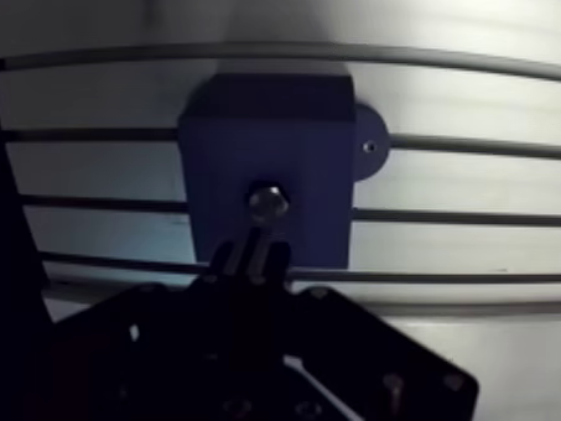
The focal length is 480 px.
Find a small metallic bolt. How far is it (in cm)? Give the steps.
Position in the image: (268, 203)
Endpoints: (250, 212), (284, 195)
Size in pixels = sqrt((284 - 250)^2 + (212 - 195)^2) = 38 px
Physical size: about 1.7 cm
Distance from the camera = focal length * physical size / size in pixels = 480 * 1.7 / 38 = 21.5 cm
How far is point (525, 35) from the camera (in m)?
0.236
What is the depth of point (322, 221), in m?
0.211
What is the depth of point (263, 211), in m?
0.204
